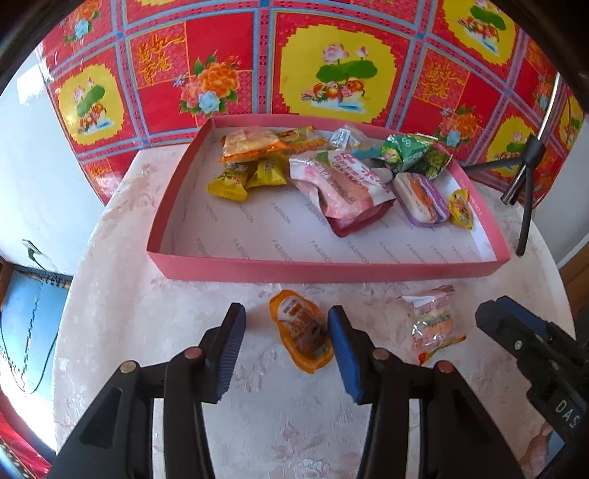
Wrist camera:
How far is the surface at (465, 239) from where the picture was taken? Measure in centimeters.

17.8 cm

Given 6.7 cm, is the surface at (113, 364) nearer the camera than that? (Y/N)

N

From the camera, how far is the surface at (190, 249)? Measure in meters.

0.143 m

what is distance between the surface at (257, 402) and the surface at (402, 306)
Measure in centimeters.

10.9 cm

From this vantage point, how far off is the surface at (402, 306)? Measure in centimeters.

13.5 cm

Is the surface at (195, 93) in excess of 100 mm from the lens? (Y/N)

Y

